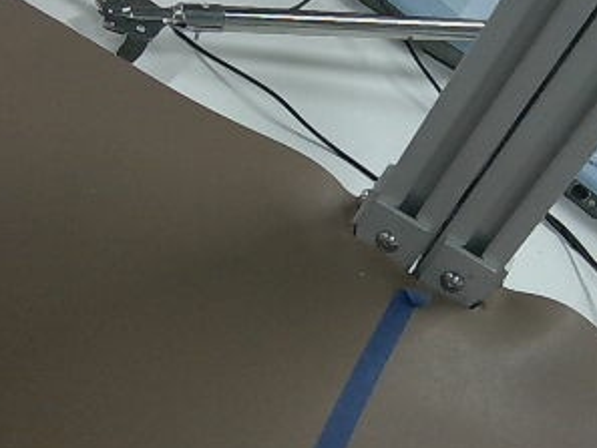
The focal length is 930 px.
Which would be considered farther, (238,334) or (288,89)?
(288,89)

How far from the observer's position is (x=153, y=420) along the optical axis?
30.5 cm

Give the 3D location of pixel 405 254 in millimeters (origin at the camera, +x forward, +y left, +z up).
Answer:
(399, -46, -13)

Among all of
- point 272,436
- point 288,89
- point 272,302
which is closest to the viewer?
point 272,436

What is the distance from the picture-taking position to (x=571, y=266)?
0.666 m

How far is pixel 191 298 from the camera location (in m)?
0.349

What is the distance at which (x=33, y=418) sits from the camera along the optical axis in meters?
0.289

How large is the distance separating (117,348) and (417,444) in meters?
0.113

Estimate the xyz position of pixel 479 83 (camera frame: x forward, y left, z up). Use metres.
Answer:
(0.351, -0.069, 0.054)

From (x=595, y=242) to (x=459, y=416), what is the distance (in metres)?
0.382

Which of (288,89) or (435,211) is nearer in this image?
(435,211)

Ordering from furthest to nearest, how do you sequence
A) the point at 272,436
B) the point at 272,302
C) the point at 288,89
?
the point at 288,89 > the point at 272,302 > the point at 272,436

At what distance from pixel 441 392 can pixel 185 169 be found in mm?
141

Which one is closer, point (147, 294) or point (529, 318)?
point (147, 294)

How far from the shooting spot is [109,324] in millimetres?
325

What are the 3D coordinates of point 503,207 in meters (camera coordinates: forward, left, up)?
(0.376, -0.083, 0.006)

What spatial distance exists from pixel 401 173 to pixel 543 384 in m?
0.108

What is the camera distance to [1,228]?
1.105 feet

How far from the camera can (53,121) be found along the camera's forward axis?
388 mm

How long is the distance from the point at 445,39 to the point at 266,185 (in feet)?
1.252

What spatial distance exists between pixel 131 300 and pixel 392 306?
11.0 cm

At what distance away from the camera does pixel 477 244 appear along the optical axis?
0.389 metres

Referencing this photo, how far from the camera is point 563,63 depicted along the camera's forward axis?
0.336m
